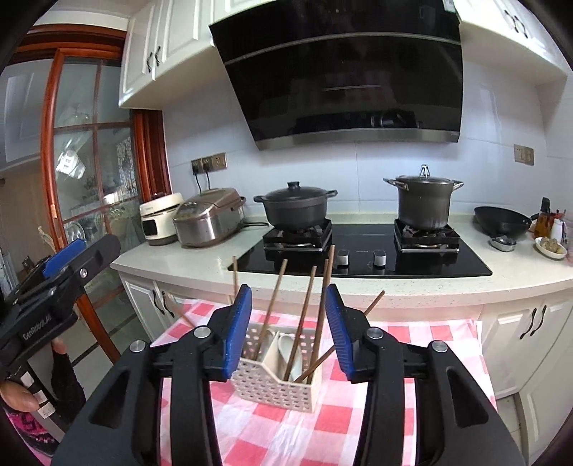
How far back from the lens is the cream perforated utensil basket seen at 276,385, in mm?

That's 275 millimetres.

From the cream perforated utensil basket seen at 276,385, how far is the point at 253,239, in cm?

Somewhere around 70.1 centimetres.

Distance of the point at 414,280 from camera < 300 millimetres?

no

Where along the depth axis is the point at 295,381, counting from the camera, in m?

0.281 metres or so.

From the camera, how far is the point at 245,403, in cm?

I'd say 32.3 centimetres.

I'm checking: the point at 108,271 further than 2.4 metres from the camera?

no

